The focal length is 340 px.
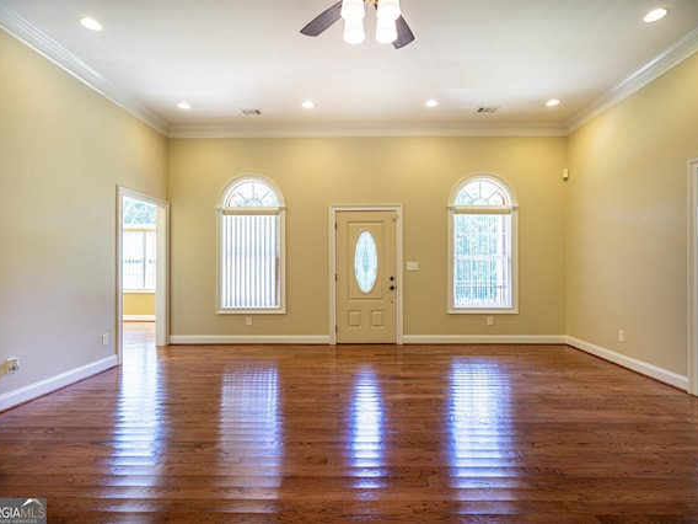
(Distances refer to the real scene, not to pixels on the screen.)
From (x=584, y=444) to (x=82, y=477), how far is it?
10.5ft

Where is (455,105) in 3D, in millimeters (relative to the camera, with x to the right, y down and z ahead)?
(1454, -2134, 4601)

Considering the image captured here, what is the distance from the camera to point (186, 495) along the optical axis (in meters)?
1.89

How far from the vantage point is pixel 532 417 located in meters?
2.74

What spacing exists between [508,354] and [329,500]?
3.65 metres

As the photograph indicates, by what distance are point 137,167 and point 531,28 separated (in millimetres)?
4951

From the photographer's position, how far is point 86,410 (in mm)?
3056

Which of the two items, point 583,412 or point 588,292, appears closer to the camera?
point 583,412

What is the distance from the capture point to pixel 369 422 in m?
2.70

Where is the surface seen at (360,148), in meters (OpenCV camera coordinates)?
(0.19, -1.79, 5.38)

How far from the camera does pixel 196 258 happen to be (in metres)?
5.50

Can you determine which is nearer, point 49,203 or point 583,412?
point 583,412

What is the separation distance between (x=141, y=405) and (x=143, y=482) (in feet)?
4.35

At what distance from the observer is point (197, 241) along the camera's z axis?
5512 mm

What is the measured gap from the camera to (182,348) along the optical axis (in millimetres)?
5246

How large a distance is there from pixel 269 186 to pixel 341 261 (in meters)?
1.64

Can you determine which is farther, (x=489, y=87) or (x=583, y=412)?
(x=489, y=87)

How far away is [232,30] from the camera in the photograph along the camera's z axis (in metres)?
3.19

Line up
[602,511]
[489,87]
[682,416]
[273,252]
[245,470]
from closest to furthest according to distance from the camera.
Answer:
[602,511]
[245,470]
[682,416]
[489,87]
[273,252]

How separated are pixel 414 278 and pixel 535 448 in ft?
10.6

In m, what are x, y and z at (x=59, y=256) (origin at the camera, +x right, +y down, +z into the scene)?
(-2.95, -0.06, 3.60)

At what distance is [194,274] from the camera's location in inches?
216

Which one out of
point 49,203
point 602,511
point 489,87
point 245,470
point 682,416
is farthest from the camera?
point 489,87
